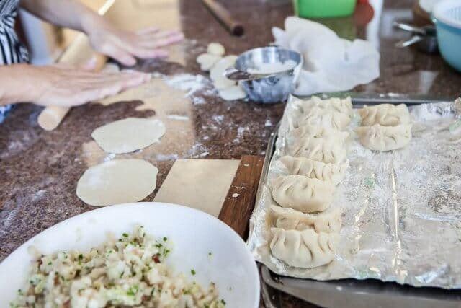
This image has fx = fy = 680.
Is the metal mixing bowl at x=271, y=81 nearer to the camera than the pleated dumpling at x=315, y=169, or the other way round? the pleated dumpling
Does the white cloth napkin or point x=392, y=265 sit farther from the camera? the white cloth napkin
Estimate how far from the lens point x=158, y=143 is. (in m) about 1.022 m
